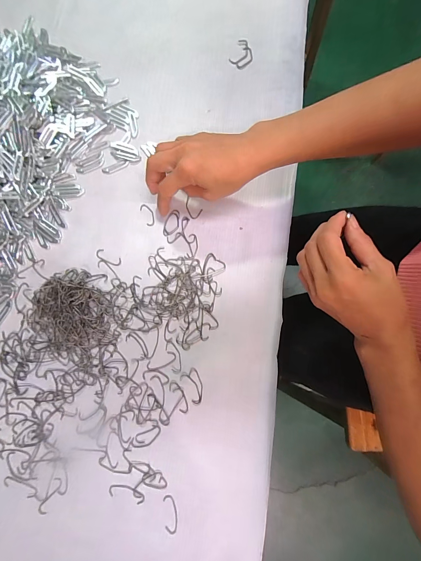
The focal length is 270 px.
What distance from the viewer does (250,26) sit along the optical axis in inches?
15.97

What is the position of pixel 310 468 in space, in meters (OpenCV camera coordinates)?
(0.355, 0.663, 0.959)

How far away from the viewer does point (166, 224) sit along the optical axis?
36.0cm

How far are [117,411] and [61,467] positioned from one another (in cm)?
8.6

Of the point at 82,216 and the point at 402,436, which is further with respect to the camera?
the point at 82,216

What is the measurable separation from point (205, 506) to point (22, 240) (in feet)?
1.279

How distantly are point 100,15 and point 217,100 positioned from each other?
243mm

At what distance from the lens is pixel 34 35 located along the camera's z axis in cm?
41.2

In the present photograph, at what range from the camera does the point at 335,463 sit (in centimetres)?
96.5

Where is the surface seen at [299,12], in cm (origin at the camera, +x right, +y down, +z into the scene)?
(13.5, -40.4, 41.0)

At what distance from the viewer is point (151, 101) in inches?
15.66

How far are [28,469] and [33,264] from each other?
0.793 ft

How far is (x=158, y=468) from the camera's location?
0.306 metres

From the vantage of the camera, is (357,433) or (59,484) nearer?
(59,484)

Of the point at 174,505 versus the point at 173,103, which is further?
the point at 173,103

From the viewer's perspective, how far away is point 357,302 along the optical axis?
228mm

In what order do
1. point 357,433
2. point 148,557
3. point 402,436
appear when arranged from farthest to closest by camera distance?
point 357,433 > point 148,557 > point 402,436

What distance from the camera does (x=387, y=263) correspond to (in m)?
0.240

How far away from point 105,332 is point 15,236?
6.93 inches

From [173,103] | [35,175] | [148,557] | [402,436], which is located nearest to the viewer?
[402,436]

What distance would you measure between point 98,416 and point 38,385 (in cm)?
8.3

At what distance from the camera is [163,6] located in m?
0.422

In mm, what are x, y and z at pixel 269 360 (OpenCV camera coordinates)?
(69, 94, 317)
